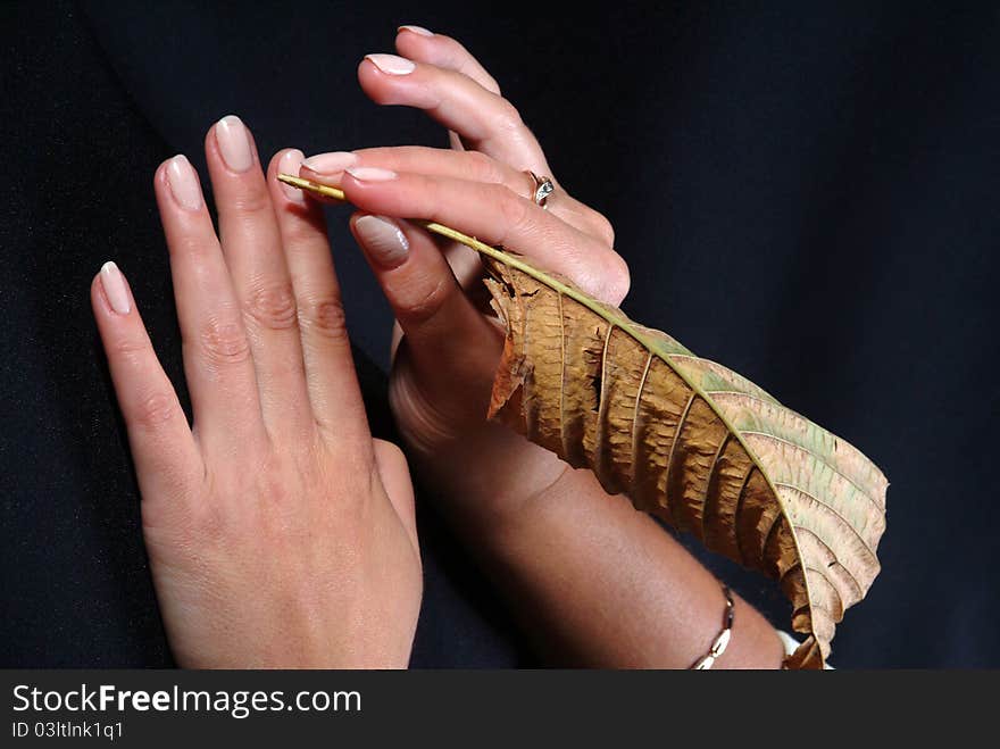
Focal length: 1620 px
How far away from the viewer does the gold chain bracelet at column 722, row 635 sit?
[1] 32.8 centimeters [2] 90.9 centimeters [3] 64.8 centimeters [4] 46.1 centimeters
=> [4] 46.1 centimeters
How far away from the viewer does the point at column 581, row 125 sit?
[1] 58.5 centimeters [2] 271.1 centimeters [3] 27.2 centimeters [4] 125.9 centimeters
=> [1] 58.5 centimeters
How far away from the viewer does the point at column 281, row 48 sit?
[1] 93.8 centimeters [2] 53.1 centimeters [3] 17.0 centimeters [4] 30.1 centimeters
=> [2] 53.1 centimeters
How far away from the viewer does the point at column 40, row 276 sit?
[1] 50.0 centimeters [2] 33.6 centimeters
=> [2] 33.6 centimeters
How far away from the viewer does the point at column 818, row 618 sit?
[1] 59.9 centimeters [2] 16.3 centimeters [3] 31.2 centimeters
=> [3] 31.2 centimeters
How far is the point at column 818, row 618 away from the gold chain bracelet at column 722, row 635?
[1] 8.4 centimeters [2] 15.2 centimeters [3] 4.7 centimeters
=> [2] 15.2 centimeters
